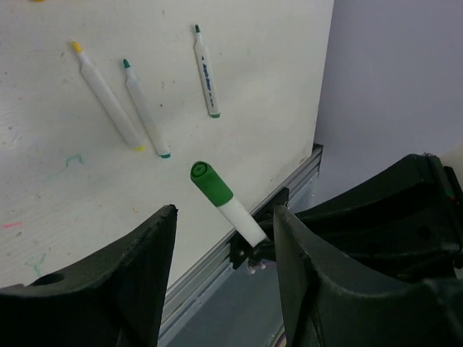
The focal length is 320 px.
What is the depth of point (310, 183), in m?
0.83
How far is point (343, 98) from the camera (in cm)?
74.3
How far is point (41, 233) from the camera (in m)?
0.25
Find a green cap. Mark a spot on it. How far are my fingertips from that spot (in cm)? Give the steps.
Where the fingertips would meet: pixel (228, 203), depth ~ 14.8 cm
Green cap: pixel (203, 176), depth ~ 16.6 cm
Ahead = object depth - fingertip depth = 16.6 - 14.8 = 1.8 cm
Right of the fingertips ~ -1.4 cm
Down from the fingertips ~ -1.1 cm
Distance = sqrt(ahead**2 + right**2 + down**2) = sqrt(1.8**2 + (-1.4)**2 + (-1.1)**2) = 2.5 cm
